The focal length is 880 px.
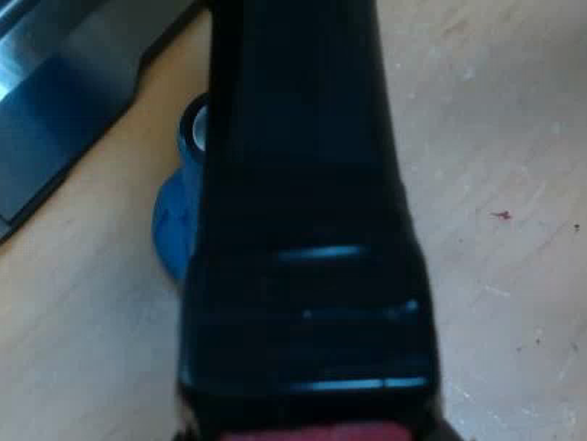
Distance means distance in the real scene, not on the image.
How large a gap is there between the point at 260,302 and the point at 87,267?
0.642 ft

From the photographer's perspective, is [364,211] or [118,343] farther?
[118,343]

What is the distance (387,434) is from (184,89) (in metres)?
0.23

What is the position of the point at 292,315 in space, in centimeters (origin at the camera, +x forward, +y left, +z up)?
(8.8, 0.0, -1.0)

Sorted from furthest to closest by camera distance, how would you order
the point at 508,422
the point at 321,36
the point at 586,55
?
1. the point at 586,55
2. the point at 508,422
3. the point at 321,36

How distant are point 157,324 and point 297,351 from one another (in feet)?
0.61

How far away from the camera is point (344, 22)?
0.11 meters

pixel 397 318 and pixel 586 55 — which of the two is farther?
pixel 586 55

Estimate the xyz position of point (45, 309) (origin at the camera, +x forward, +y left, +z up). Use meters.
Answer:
(0.268, 0.076, -0.027)

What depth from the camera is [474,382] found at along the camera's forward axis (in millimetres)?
264

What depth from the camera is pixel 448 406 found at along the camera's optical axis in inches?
10.28

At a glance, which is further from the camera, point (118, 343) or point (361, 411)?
point (118, 343)

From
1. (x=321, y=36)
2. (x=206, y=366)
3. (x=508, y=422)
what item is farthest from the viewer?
(x=508, y=422)

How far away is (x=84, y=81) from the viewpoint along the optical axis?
0.26m

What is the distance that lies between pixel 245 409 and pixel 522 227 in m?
0.21

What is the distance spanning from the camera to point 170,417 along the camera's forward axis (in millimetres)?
257

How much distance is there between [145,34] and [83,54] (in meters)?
0.03

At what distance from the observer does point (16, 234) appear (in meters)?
0.28

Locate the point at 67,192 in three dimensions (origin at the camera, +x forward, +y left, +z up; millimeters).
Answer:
(283, 73, 9)

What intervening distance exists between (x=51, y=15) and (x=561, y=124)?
0.17m

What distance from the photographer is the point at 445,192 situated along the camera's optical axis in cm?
28.9

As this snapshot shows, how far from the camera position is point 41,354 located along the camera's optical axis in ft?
0.86

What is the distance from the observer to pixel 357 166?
9.6 cm
